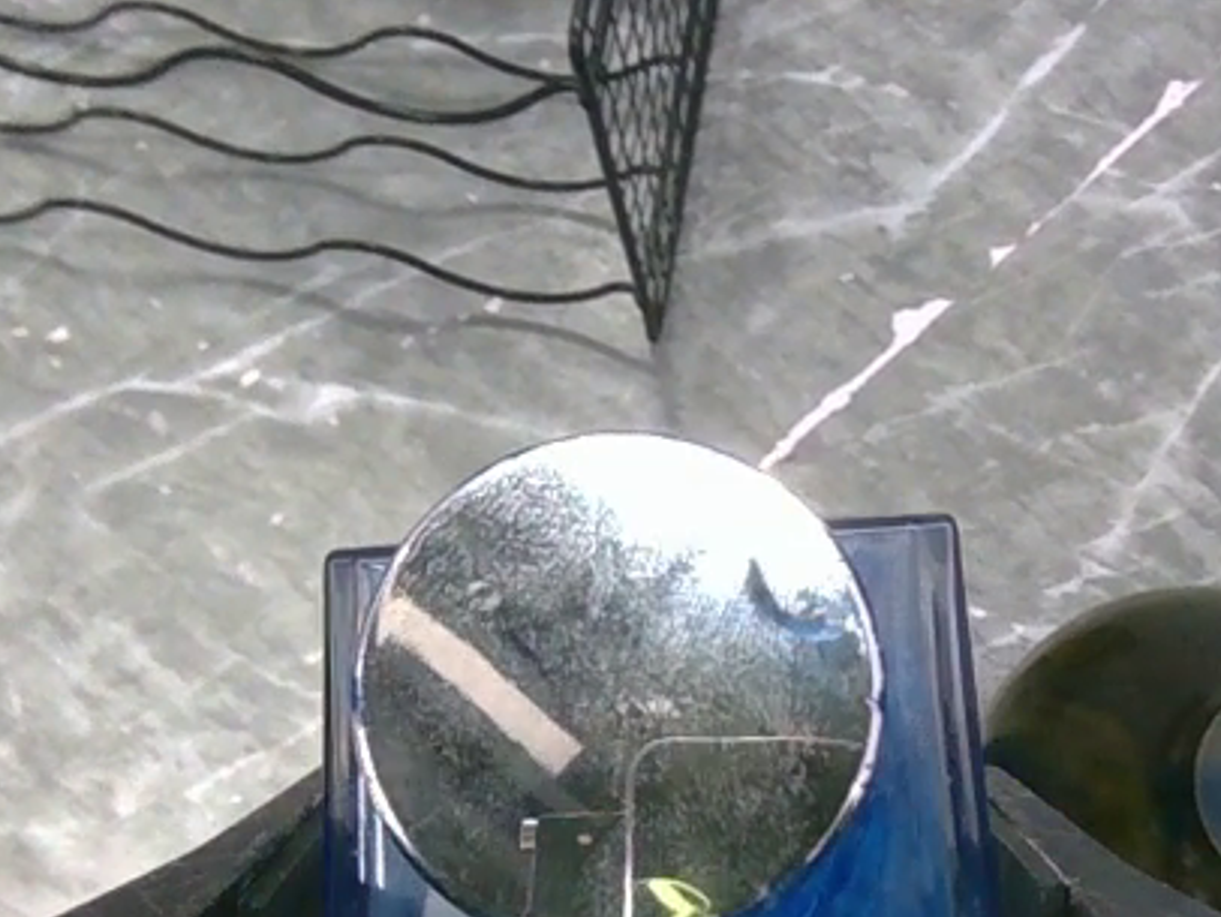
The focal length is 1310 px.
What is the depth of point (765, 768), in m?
0.098
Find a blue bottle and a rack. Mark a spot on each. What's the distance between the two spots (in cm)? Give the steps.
Blue bottle: pixel (660, 858), depth ≈ 9.7 cm
Rack: pixel (272, 70), depth ≈ 44.5 cm
Gap across the image ≈ 25.8 cm
Depth gap = 44.5 − 9.7 = 34.8 cm
Distance = √(gap across the image² + depth gap²) = √(25.8² + 34.8²) = 43.3 cm
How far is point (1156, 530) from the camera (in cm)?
40.4
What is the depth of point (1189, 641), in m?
0.193
